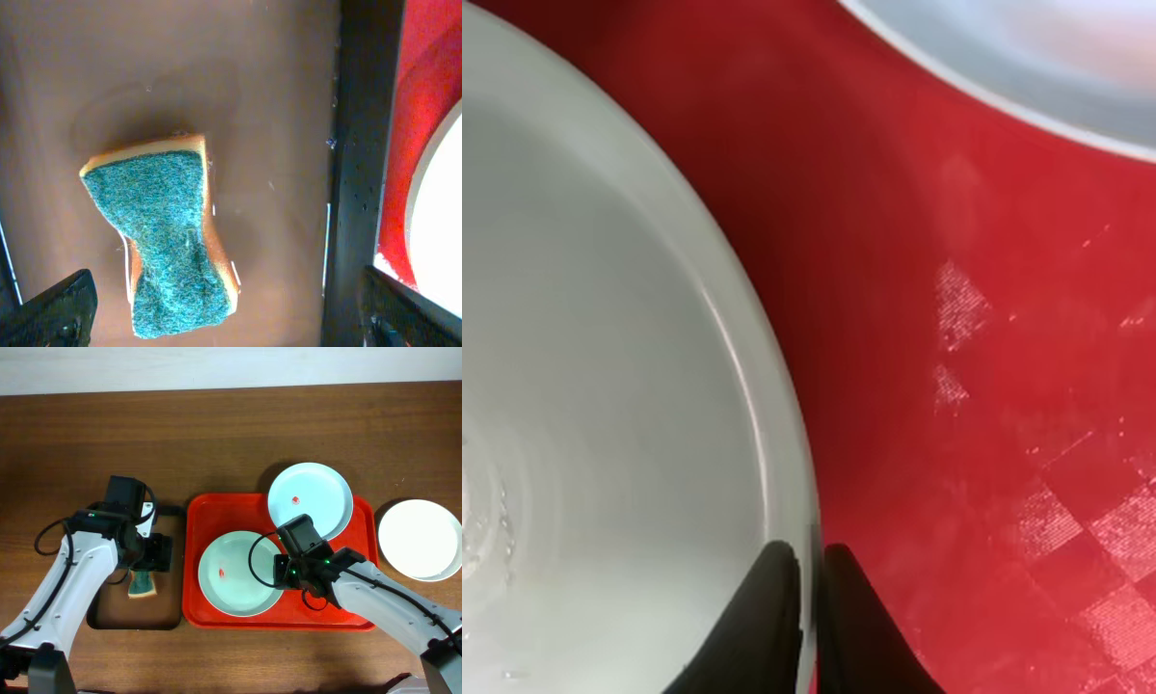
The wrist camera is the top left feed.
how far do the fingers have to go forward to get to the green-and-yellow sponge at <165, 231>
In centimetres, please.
4.2
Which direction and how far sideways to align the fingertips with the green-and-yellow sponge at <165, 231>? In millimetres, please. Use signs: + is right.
-27
